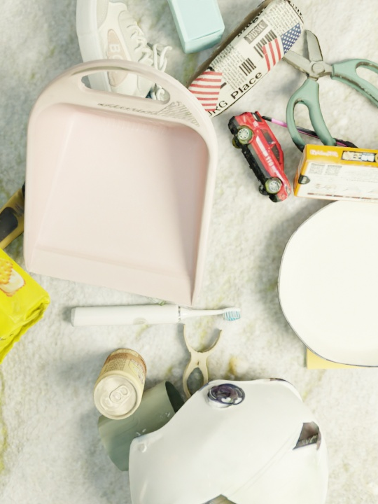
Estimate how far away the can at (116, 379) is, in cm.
80.7
